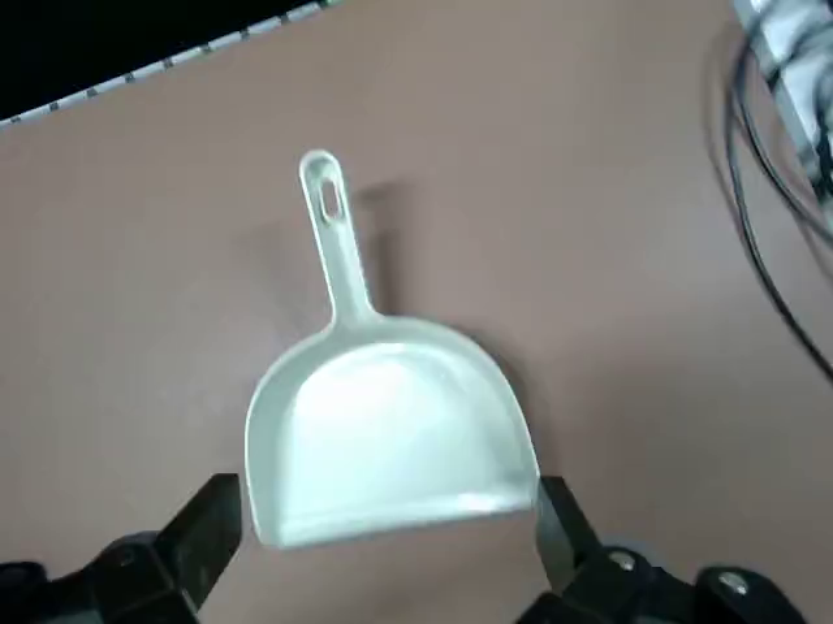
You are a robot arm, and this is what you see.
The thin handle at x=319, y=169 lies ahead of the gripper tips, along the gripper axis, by 8.8in.
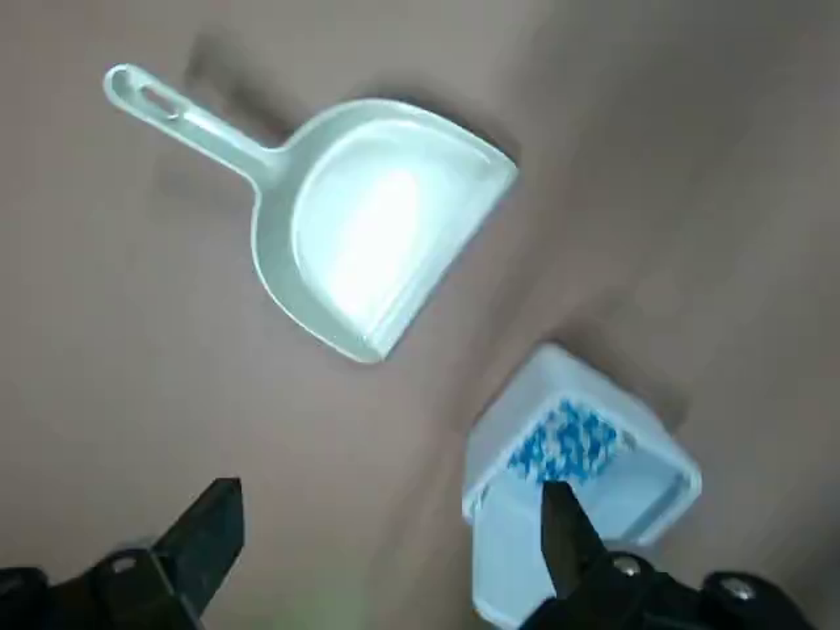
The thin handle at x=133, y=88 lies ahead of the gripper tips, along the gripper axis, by 9.6in.
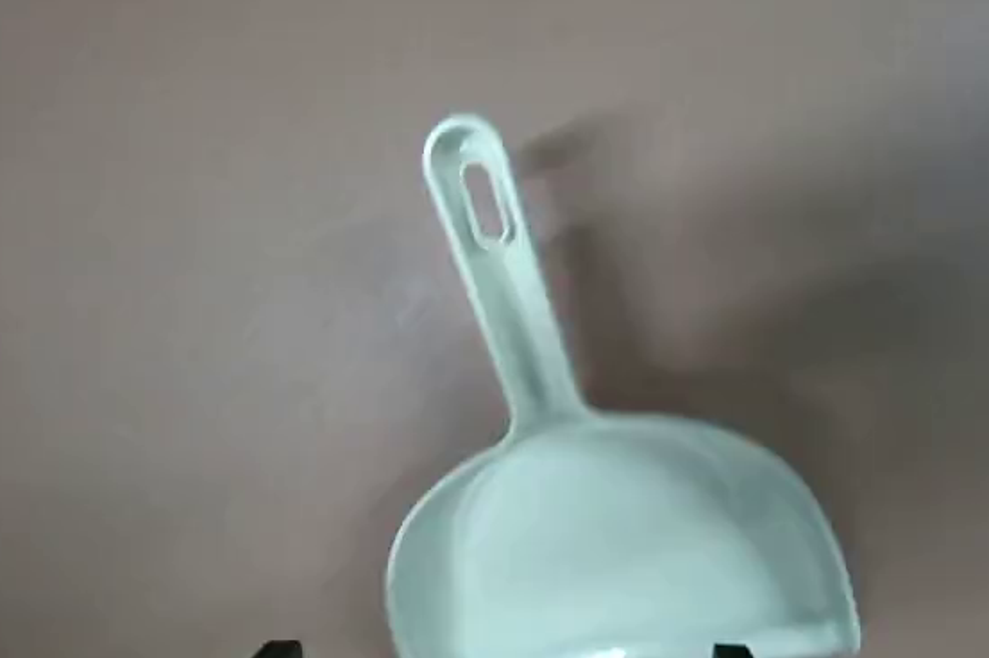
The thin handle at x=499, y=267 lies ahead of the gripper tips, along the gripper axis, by 6.9in.
